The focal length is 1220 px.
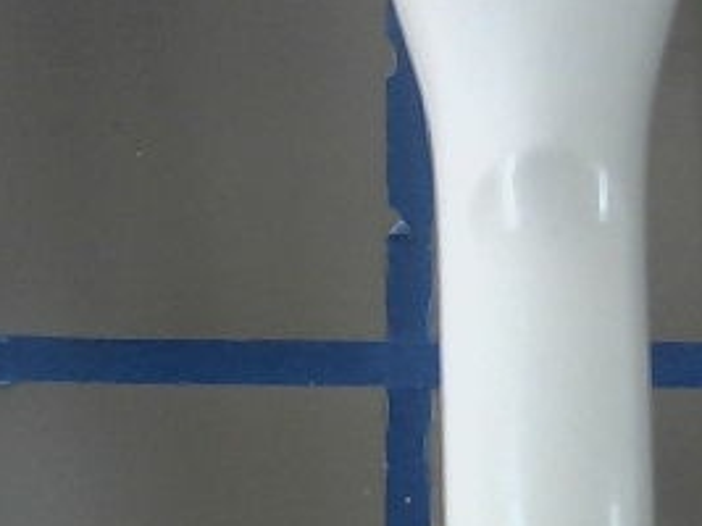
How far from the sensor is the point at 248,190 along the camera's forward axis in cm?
25.7

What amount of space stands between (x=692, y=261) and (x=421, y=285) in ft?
0.186

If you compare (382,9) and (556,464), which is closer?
(556,464)

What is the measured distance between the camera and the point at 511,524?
134 mm

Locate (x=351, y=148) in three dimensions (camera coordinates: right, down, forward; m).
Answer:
(0.000, -0.023, 0.253)

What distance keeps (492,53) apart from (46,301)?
0.151m

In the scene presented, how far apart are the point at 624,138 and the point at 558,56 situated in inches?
0.48

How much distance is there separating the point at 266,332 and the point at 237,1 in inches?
2.64

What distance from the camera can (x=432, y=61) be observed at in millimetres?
149

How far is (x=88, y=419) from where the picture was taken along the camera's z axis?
266 millimetres

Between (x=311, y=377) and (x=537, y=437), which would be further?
(x=311, y=377)

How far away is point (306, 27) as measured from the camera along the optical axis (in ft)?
0.825

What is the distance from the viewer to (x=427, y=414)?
25.8cm

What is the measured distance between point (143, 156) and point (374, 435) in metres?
0.075

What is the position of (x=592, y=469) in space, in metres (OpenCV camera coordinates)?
(0.027, 0.023, 0.134)

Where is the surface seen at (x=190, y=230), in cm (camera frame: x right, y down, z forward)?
(-3.3, -0.7, 25.9)

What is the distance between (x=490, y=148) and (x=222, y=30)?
0.409 ft

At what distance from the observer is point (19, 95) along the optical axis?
0.855ft

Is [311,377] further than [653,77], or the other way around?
[311,377]

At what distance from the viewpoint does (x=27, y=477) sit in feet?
0.883

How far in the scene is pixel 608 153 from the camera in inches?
5.53
